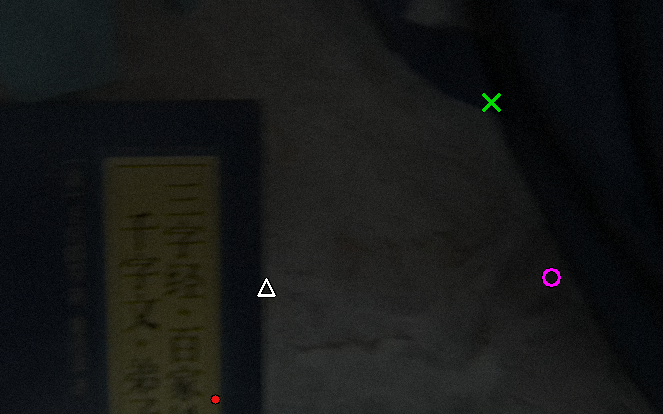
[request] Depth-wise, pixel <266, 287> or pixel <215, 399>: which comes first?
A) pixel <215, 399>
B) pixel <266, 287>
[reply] A
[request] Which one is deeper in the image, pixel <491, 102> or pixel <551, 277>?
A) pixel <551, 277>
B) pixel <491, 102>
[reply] A
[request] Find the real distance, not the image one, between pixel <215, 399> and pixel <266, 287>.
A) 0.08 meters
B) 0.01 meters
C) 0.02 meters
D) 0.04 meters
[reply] D
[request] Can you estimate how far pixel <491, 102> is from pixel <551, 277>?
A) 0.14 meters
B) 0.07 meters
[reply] B
